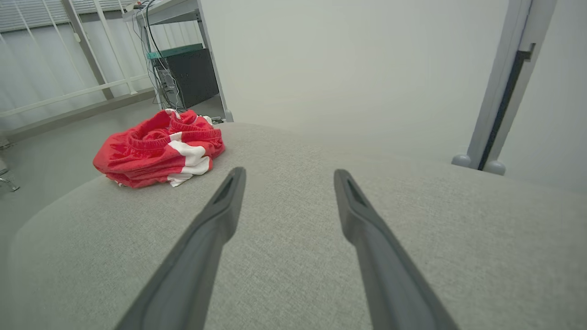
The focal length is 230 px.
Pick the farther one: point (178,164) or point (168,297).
Given point (178,164) and point (168,297), the farther one from the lens is point (178,164).
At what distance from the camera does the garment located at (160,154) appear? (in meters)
From the lens, the garment located at (160,154) is about 0.342 m away.
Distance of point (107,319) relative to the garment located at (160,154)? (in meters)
Straight-line distance, the garment located at (160,154) to point (107,319): 0.218 m.
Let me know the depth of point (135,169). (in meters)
The camera sees point (135,169) at a depth of 0.332 m.
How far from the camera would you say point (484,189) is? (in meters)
The z-distance from the camera to point (484,189) is 0.282 m.
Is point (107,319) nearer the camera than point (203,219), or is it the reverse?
In the comparison between point (107,319) and point (203,219), the closer to the camera is point (203,219).
